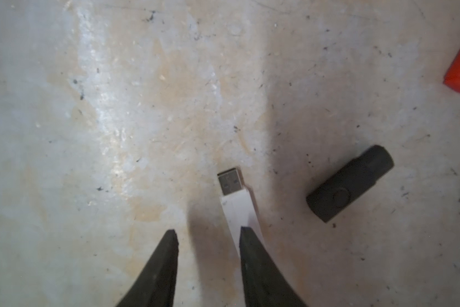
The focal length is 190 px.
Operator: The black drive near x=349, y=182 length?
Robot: 2.2 in
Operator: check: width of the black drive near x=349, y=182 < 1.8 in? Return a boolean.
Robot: true
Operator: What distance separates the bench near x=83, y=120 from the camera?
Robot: 4.0 in
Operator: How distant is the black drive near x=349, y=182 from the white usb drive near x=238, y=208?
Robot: 2.7 in
